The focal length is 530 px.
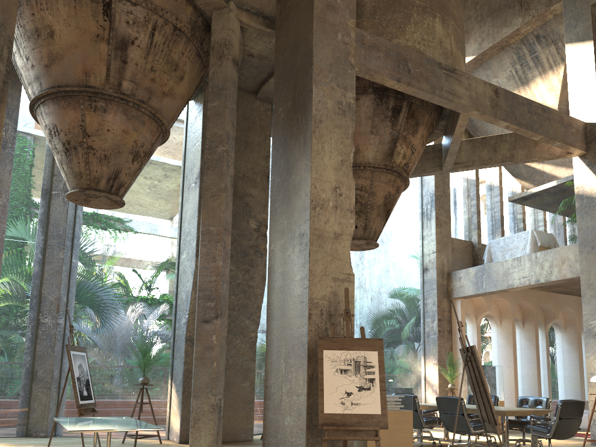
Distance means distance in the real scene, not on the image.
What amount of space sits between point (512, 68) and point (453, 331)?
6.82 m

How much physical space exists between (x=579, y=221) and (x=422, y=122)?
3.86 meters

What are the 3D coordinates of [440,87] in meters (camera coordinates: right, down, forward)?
(2.34, -2.21, 9.06)

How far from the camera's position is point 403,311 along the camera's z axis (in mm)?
53391

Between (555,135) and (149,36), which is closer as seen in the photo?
(149,36)

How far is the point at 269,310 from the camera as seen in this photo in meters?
6.68

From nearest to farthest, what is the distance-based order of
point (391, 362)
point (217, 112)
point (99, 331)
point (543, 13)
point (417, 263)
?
point (217, 112), point (543, 13), point (99, 331), point (391, 362), point (417, 263)

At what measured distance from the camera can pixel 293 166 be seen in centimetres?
672

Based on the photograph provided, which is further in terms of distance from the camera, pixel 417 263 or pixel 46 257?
pixel 417 263

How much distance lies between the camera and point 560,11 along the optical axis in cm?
1253

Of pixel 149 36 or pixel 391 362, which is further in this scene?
pixel 391 362

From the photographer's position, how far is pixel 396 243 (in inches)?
2252

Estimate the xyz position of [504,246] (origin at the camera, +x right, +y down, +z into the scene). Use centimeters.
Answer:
(523, 58, 1343)

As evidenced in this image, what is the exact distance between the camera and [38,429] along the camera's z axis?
29.4 feet

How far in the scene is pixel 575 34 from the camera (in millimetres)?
11659

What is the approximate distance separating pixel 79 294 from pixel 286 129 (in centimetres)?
3530

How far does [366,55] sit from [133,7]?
11.0 feet

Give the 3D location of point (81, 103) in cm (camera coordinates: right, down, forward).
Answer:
(-293, -160, 748)

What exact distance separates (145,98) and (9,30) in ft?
5.98

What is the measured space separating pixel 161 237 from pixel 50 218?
45.5 feet

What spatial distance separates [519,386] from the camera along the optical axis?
49359mm

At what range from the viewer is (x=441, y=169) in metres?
11.9

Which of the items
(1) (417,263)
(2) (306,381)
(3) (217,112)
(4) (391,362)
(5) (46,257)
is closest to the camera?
(2) (306,381)
